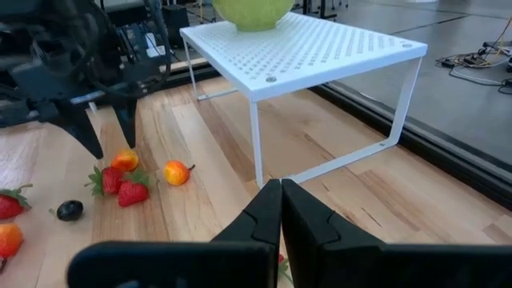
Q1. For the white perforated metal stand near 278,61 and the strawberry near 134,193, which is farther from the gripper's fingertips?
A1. The strawberry.

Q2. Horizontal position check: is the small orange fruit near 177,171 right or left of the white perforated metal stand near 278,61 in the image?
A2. Left.

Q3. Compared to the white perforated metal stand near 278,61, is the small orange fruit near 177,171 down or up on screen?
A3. Down.

